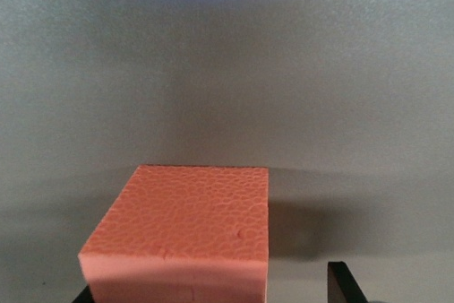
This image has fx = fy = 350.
how much to nudge the hand left or right for the orange block @ column 174, row 259
I need it in millimetres. Use signs: + is right. -> -13
Where is the orange block @ column 174, row 259 vertically relative to where my hand is pointing, in the wrist camera image, in millimetres? Count down as positive. -> -30
